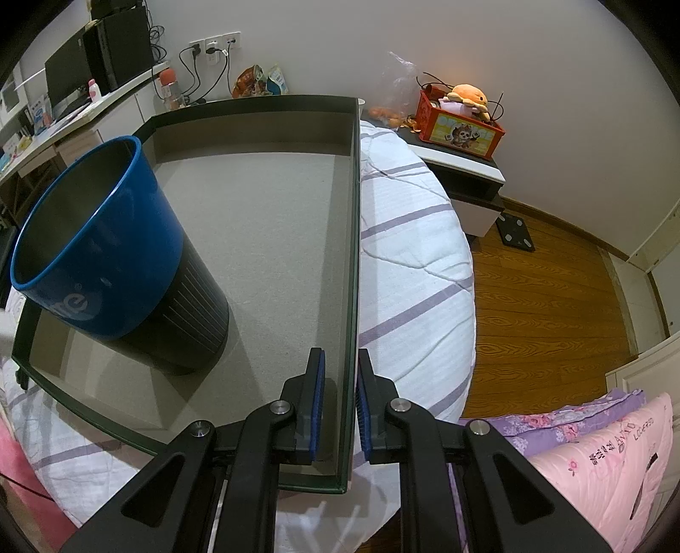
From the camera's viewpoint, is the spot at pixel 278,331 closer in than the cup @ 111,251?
no

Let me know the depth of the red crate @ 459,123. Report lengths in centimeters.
76.3cm

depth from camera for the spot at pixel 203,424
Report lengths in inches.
2.6in

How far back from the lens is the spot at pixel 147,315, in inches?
3.1in

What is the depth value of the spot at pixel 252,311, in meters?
0.155m

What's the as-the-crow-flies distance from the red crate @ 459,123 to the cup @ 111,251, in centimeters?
108.1cm

